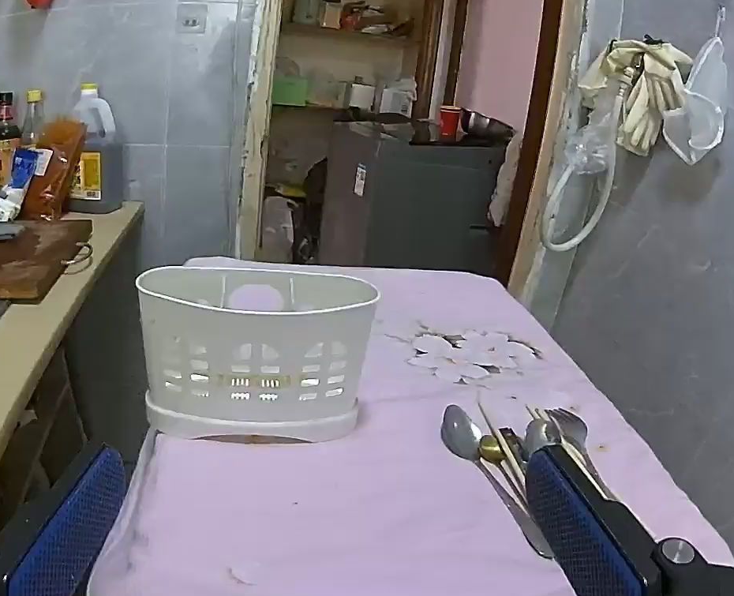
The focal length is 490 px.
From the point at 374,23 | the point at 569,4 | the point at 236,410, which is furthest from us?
the point at 374,23

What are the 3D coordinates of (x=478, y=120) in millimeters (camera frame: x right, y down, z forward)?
(380, -591, 1523)

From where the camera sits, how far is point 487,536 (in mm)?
322

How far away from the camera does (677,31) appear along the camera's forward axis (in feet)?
2.582

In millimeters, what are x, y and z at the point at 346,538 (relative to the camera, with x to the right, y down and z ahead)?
(-12, 167, 308)

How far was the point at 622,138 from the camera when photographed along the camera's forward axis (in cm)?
91.5

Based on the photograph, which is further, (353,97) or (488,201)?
(353,97)

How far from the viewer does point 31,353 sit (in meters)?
0.409

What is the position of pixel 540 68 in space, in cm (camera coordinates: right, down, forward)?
(45.7, -59.1, 110.3)

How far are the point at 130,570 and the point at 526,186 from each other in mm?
1207

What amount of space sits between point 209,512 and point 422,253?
130.7 cm

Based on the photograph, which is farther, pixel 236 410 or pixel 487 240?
pixel 487 240

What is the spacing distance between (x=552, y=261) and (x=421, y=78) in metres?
1.298

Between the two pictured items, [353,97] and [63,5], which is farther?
[353,97]

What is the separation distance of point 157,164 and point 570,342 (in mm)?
1096

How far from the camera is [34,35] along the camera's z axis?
0.700 meters

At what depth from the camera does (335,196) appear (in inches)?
68.23

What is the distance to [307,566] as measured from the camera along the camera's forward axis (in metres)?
0.280

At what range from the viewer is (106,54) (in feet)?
2.521

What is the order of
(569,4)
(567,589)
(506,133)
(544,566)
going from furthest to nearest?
(506,133) > (569,4) > (544,566) > (567,589)

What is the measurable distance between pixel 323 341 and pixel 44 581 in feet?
0.986

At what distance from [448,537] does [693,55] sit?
3.374 feet

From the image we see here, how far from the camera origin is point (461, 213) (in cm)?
152.8
